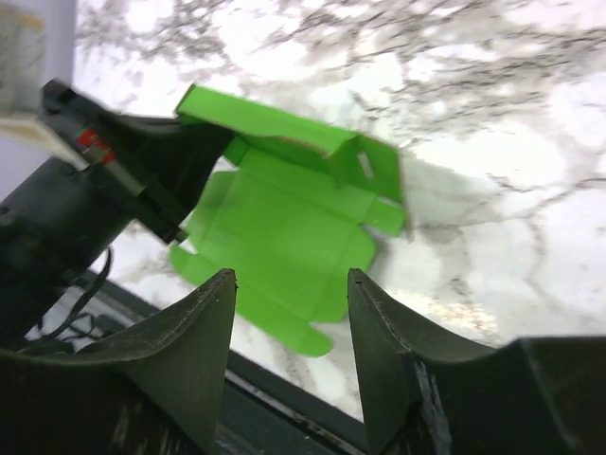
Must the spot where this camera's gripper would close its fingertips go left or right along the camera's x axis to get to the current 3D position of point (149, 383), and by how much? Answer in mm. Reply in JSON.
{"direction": "left", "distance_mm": 24}

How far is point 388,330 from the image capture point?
86 millimetres

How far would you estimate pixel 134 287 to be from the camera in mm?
479

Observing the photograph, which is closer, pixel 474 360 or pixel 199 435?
pixel 474 360

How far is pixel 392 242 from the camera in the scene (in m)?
0.27

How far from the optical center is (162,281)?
0.44 meters

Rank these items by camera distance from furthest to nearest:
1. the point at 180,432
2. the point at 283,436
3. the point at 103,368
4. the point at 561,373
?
the point at 283,436, the point at 180,432, the point at 103,368, the point at 561,373

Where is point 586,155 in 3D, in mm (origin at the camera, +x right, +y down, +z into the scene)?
(152, -40, 198)

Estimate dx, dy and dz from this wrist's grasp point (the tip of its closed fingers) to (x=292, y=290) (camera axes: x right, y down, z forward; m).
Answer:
(-0.004, 0.025, 0.123)

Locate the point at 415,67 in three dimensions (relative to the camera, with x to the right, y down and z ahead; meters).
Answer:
(0.075, -0.111, 0.253)

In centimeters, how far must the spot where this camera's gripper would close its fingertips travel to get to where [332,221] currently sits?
12.6

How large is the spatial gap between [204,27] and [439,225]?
12.48 inches

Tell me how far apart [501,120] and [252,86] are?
0.22 m

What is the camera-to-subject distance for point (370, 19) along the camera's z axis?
0.893 ft

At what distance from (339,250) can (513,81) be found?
0.15 meters

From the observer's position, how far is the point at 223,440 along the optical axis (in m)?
0.38

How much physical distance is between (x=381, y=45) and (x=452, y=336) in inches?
9.64

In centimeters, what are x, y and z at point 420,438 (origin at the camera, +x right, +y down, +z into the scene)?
(2.1, 3.8, 6.7)

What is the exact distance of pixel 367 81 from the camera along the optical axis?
0.28m

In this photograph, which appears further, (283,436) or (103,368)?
(283,436)

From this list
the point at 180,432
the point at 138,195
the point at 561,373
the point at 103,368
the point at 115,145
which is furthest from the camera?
the point at 138,195

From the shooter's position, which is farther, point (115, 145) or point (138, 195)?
point (138, 195)

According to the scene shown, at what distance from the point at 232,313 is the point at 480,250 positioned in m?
0.16

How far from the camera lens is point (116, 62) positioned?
0.49 m

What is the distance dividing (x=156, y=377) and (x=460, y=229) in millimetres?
211

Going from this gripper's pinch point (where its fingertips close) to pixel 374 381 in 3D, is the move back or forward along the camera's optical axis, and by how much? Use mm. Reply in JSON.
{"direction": "back", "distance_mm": 50}

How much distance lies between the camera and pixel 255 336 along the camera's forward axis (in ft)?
1.15
